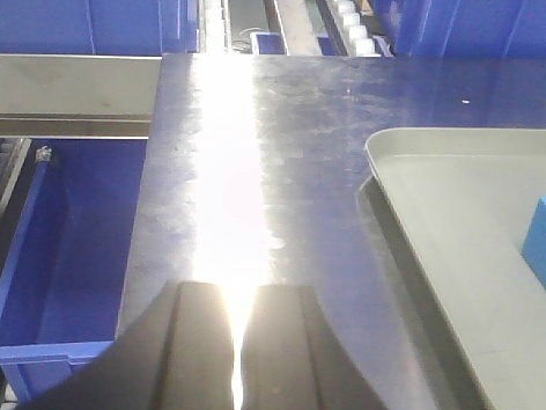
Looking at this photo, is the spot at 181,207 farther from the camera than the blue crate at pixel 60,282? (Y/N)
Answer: N
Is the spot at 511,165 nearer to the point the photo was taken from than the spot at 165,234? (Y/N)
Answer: N
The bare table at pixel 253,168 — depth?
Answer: The picture puts the bare table at pixel 253,168 at a depth of 37.5 cm.
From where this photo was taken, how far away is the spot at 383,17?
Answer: The distance from the camera to the spot at 383,17 is 66.3 cm.
